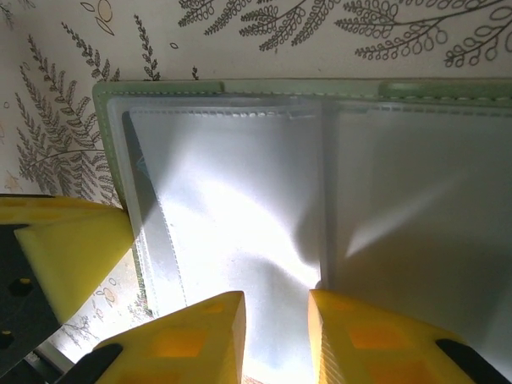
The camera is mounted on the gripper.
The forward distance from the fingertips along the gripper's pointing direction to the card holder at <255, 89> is 2.2 centimeters.
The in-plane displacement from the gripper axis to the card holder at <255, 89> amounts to 0.6 centimeters left and 5.6 centimeters up.
